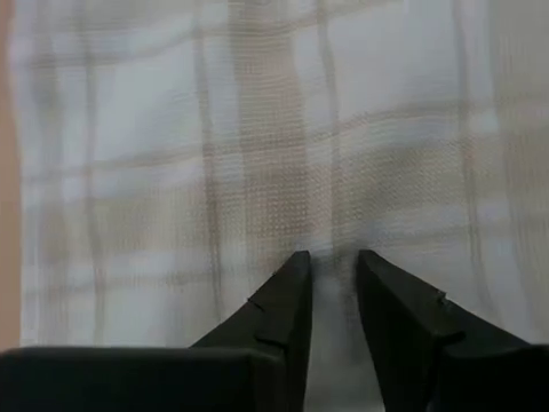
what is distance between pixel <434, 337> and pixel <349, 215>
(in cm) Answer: 6.9 cm
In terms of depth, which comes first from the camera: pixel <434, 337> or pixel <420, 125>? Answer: pixel <434, 337>
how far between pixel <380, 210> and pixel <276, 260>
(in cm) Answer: 3.9 cm
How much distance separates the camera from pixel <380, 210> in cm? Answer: 12.4 cm
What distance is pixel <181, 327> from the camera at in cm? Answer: 13.0 cm
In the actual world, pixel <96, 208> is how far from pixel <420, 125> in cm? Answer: 11.9 cm
